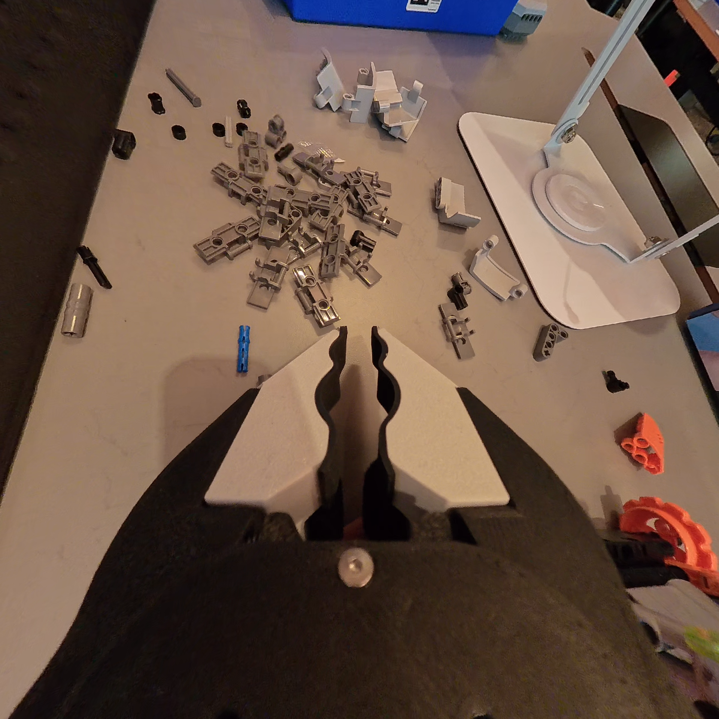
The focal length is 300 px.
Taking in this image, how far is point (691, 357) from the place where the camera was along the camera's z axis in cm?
25.1

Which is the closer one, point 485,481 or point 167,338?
point 485,481

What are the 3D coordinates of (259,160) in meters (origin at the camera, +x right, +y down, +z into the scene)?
(-0.063, -0.126, 0.191)

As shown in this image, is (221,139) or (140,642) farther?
(221,139)

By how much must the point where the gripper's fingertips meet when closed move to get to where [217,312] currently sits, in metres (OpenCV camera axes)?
(-0.074, -0.010, 0.003)

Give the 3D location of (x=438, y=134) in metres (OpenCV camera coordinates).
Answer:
(0.069, -0.197, 0.263)

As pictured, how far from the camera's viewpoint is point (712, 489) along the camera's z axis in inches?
8.13

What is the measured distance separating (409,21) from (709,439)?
45.6 centimetres

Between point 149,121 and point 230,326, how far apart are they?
0.477 feet

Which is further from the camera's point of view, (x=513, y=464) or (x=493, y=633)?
(x=513, y=464)

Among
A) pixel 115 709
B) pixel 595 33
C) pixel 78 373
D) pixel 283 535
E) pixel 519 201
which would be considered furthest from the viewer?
pixel 595 33

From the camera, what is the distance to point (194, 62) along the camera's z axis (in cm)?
21.2

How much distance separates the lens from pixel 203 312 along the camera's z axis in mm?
154

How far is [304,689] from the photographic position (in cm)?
3.8

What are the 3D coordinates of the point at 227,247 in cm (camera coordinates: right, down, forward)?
(-7.1, -6.1, 16.3)

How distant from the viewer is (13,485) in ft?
0.367

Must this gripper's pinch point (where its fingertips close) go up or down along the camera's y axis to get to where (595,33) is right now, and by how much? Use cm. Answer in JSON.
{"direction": "up", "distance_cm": 49.1}

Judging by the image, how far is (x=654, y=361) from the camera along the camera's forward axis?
23.7 cm

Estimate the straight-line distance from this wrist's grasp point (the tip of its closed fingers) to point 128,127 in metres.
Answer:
0.186

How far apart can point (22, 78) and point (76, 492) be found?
20.0cm

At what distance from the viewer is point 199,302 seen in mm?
155

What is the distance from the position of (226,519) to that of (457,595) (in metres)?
0.044

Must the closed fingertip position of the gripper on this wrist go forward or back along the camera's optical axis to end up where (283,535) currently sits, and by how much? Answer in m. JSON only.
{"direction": "back", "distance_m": 0.096}

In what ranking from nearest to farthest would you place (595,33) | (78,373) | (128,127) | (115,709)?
(115,709) → (78,373) → (128,127) → (595,33)

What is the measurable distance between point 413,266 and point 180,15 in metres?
0.259

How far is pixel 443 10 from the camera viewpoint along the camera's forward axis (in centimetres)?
30.8

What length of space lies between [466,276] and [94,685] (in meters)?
0.229
